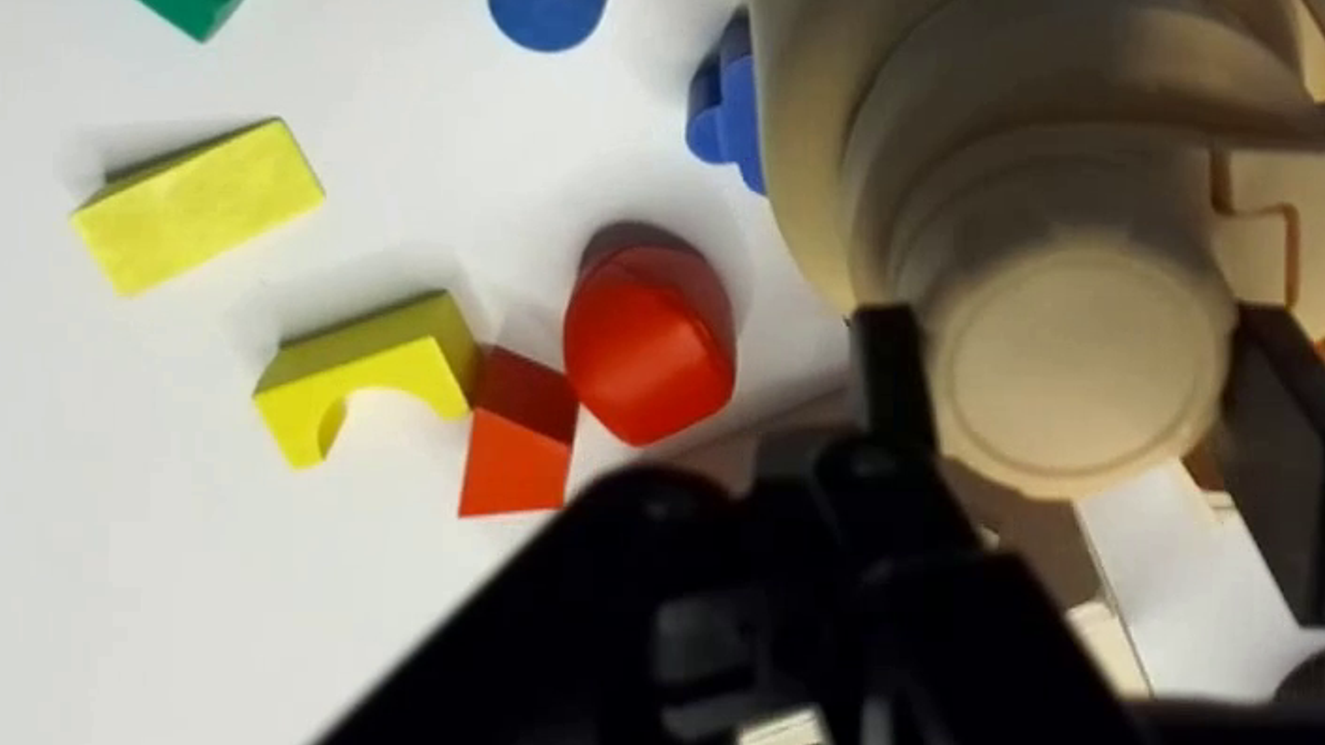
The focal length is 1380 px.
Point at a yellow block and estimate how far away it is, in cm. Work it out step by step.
Position in the image: (181, 211)
Edges: (92, 254), (299, 152)
Size in the image = √((299 - 92)² + (254 - 152)²) = 231 px
Actual size ≈ 7.0 cm
Distance = focal length × actual size / size in the image = 1380 × 7.0 / 231 = 41.8 cm
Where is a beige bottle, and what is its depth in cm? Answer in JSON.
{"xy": [1066, 173], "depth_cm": 16.4}
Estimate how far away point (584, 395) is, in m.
0.421
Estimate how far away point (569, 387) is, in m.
0.464
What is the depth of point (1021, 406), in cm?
16.3
